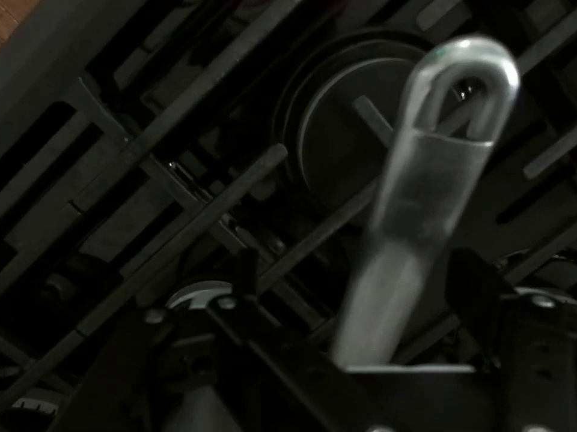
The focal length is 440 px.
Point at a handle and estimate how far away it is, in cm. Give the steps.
Position in the image: (427, 191)
Opposite edges: (378, 184), (457, 223)
Size in the image = √((457 − 378)² + (223 − 184)²) = 88 px
True size ≈ 2.7 cm
Distance from the camera = focal length × true size ÷ size in the image = 440 × 2.7 ÷ 88 = 13.5 cm
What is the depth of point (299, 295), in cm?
26.5
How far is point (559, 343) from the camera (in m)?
0.095
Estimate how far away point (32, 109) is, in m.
0.225
